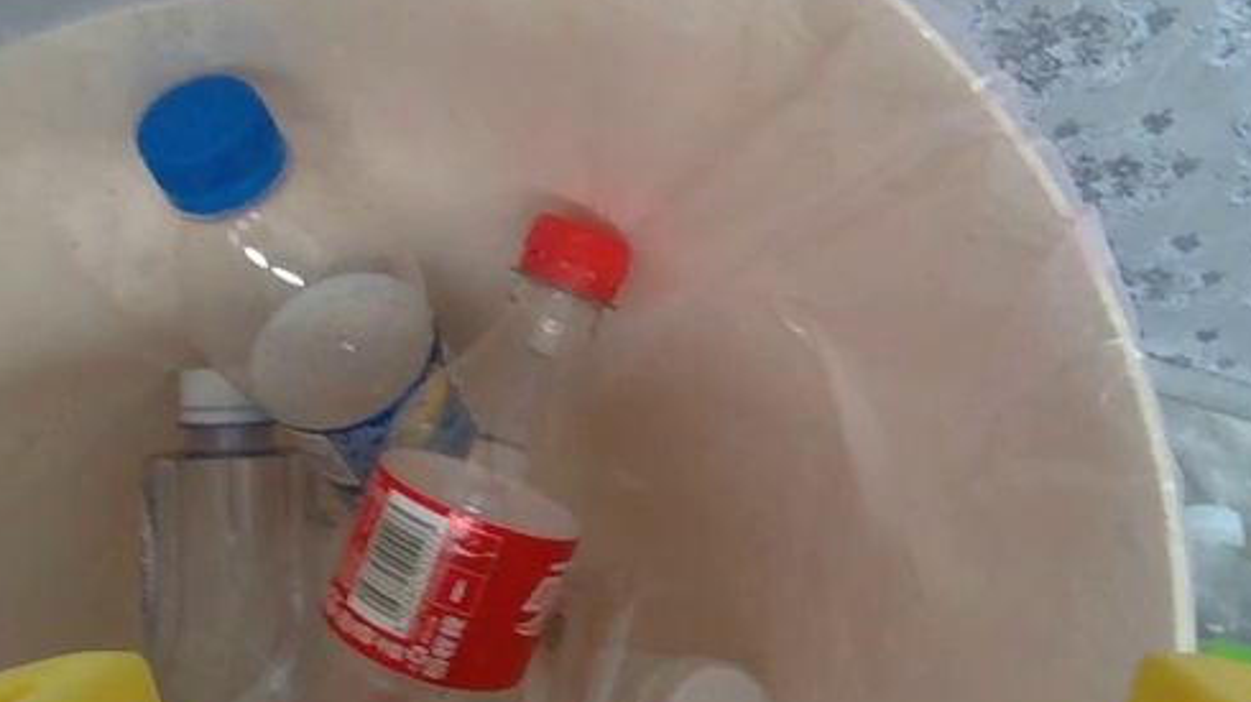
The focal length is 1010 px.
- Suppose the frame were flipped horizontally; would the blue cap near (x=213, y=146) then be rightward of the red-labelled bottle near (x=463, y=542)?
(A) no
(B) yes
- B
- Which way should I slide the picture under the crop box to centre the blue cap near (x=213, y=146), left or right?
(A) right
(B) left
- A
